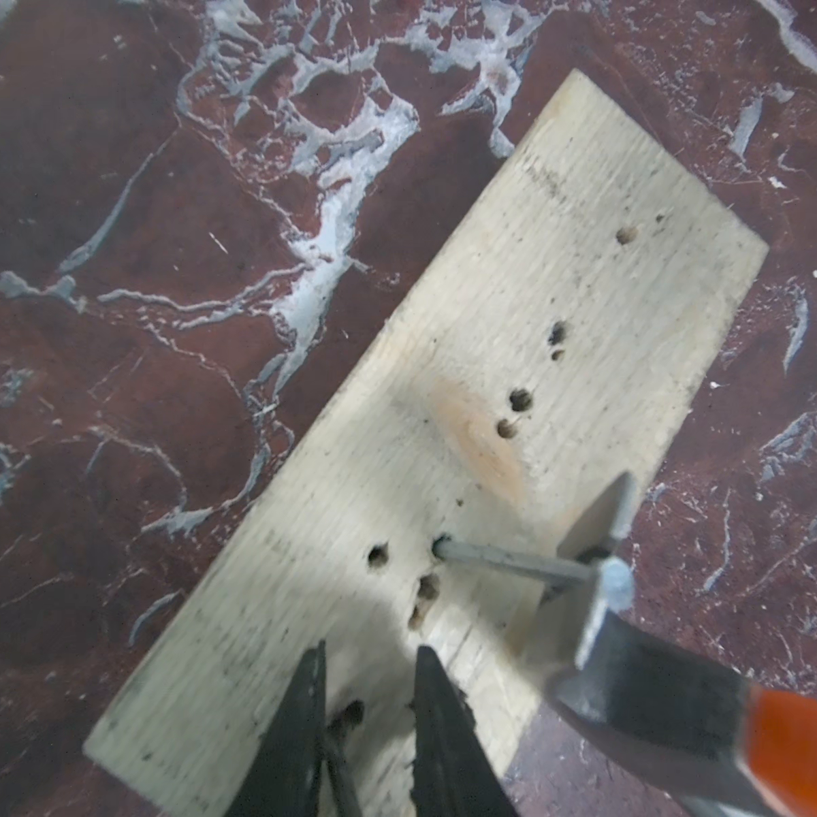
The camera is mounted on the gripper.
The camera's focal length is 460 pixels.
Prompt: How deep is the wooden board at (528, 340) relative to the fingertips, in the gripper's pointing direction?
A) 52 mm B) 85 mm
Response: A

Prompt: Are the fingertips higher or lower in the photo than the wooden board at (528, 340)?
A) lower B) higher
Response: A

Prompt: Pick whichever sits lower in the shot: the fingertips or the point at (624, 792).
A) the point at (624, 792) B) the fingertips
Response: A

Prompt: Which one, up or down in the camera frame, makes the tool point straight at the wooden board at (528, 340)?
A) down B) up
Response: B

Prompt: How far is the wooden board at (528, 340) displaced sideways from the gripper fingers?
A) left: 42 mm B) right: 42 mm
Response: B

